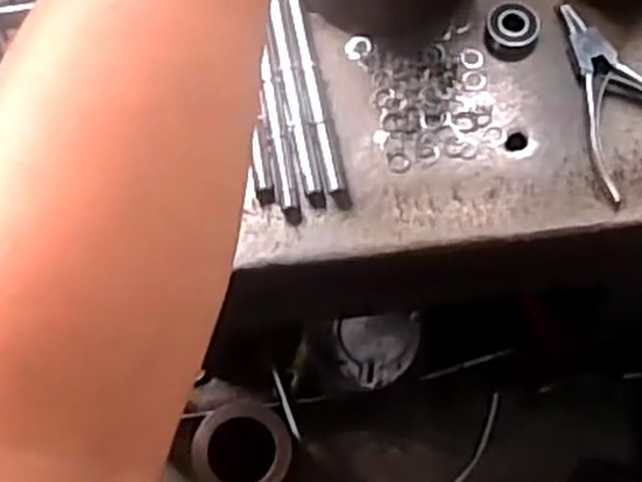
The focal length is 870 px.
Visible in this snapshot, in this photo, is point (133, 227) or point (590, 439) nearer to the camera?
point (133, 227)

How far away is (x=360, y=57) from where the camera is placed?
0.559 m

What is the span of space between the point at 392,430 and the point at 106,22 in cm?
70.6

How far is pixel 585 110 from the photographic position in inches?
21.37

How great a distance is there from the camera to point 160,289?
9.80 inches

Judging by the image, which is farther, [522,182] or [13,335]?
[522,182]

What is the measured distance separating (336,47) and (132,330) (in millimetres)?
363

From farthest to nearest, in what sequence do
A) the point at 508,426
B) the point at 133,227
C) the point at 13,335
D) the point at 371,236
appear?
the point at 508,426 → the point at 371,236 → the point at 133,227 → the point at 13,335

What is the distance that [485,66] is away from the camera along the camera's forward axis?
0.555 metres

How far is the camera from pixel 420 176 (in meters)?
0.532

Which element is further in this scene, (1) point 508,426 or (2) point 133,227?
(1) point 508,426

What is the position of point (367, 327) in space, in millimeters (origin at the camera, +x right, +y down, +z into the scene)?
(48, 90, 904)

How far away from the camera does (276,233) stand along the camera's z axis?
1.718 feet

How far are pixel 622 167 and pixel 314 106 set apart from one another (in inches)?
7.65

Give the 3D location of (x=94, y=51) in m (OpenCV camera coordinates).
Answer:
(-0.066, -0.056, 0.258)

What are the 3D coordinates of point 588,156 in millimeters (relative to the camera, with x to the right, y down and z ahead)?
(165, -52, 530)

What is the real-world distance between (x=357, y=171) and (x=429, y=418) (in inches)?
17.23

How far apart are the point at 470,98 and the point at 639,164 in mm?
112

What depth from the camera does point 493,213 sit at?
20.52 inches

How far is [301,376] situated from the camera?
2.946 feet

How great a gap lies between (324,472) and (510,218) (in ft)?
1.553

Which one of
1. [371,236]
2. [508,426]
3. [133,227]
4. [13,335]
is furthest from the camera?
[508,426]

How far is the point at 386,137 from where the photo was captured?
0.540m
